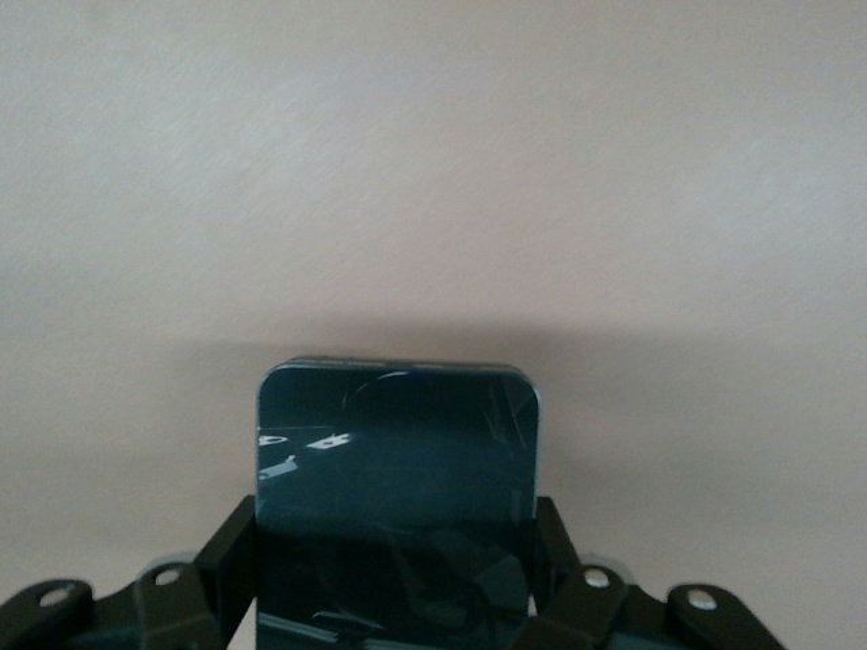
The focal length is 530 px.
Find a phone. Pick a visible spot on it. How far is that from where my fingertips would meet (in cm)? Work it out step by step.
Where the fingertips would meet: at (402, 517), depth ~ 16.4 cm
Phone: at (396, 486), depth ~ 13.5 cm
Ahead = object depth - fingertip depth = 13.5 - 16.4 = -2.9 cm
Right of the fingertips ~ 0.0 cm
Down from the fingertips ~ -1.8 cm
Distance = sqrt(ahead**2 + right**2 + down**2) = sqrt((-2.9)**2 + 0.0**2 + (-1.8)**2) = 3.4 cm
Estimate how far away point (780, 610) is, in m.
0.230
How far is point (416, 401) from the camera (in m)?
0.134
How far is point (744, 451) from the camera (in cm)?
21.7
